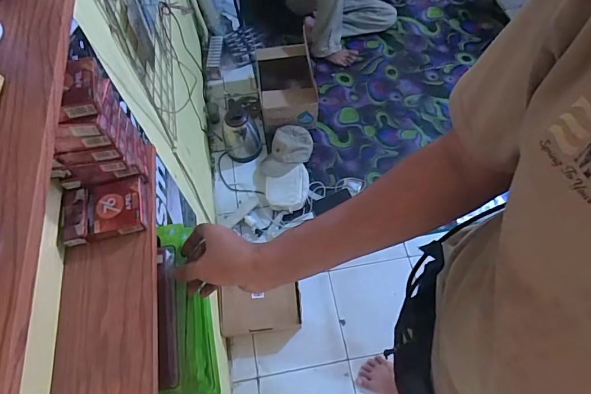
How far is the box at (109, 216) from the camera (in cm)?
45.8
